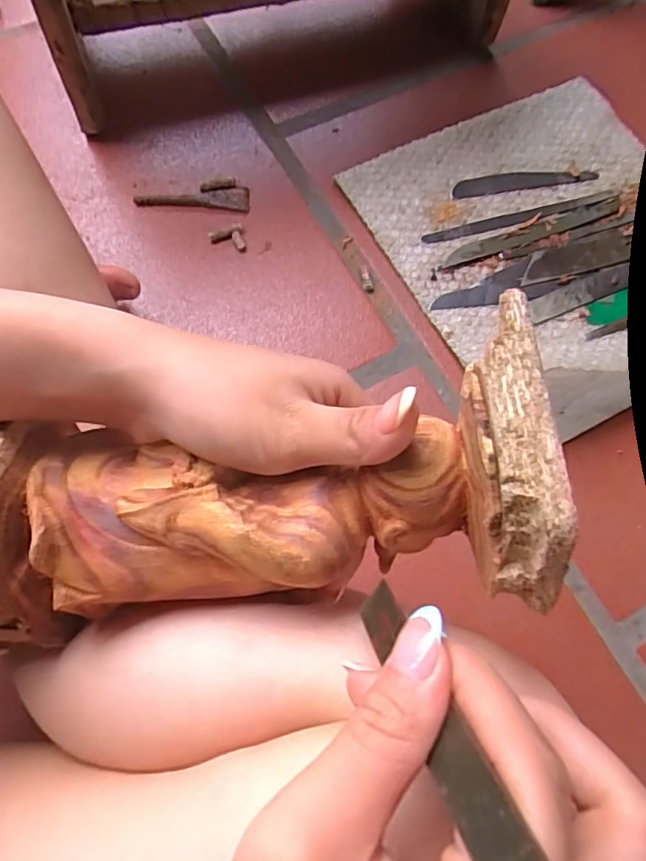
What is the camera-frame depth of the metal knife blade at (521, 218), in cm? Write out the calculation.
Opposite edges: (421, 241), (616, 194)
Physical size across the view ≈ 18.2 cm
Size in the image = sqrt((616 - 421)^2 + (241 - 194)^2) = 201 px
Focal length ≈ 550 px
Distance from the camera = focal length * physical size / size in the image = 550 * 18.2 / 201 = 49.8 cm
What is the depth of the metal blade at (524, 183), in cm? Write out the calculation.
Opposite edges: (451, 192), (596, 172)
Physical size across the view ≈ 13.5 cm
Size in the image = sqrt((596 - 451)^2 + (192 - 172)^2) = 146 px
Distance from the camera = focal length * physical size / size in the image = 550 * 13.5 / 146 = 50.9 cm
